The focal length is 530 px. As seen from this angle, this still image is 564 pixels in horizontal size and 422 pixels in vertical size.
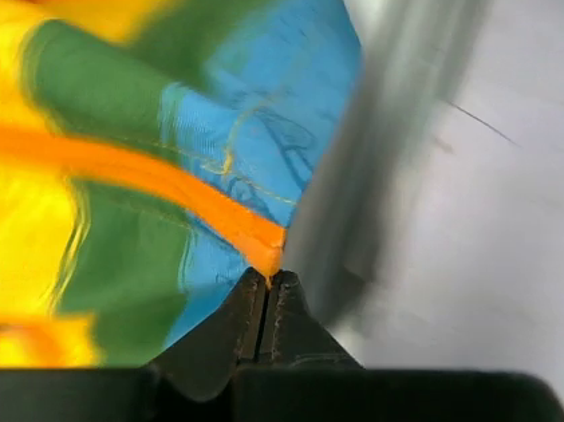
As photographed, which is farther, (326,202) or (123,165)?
(326,202)

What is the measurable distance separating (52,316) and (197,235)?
7.9cm

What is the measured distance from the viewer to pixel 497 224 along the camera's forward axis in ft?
0.931

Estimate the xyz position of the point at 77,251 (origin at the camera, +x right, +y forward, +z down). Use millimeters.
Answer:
(-96, 247, 19)

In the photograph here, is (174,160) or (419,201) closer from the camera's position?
(174,160)

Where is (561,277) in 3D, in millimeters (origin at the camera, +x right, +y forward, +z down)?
(153, 282, 37)

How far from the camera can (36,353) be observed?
0.249m

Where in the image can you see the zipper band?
(139, 176)

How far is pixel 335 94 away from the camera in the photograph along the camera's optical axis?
0.261 metres

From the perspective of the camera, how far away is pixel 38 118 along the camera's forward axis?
250 mm

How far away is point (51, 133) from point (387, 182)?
6.84 inches

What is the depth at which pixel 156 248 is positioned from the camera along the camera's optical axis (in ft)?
0.817

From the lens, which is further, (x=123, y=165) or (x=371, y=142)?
(x=371, y=142)

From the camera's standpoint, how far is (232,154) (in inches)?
9.50

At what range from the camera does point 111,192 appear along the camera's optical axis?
25.1cm

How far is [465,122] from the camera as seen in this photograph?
286 millimetres

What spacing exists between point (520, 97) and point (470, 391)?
0.951 ft

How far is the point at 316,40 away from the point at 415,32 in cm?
6.8
